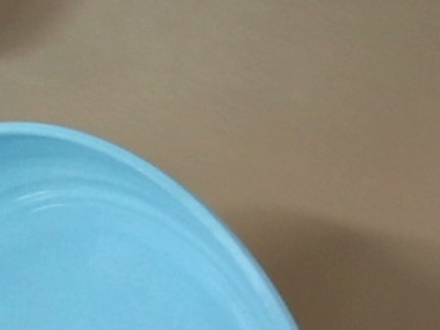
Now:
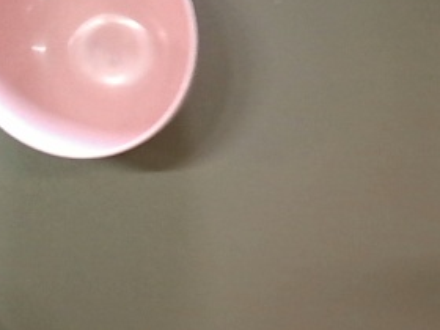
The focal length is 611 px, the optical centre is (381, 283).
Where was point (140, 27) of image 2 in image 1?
out of view
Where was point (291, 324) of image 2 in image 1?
hidden
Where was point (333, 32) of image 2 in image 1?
out of view
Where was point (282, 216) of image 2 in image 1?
hidden
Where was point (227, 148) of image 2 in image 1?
[26, 49]
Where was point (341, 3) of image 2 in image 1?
out of view
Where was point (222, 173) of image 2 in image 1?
[15, 79]
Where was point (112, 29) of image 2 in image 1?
out of view
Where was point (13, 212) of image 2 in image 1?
out of view
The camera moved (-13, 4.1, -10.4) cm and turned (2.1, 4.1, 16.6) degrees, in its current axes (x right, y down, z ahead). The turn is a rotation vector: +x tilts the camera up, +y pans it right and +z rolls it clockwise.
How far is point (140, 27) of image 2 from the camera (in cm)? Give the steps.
Match in image 1: out of view, so can't triangulate
Depth ≈ 37.9 cm
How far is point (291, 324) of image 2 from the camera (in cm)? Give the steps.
Match in image 1: hidden, so can't triangulate
Depth ≈ 42.8 cm
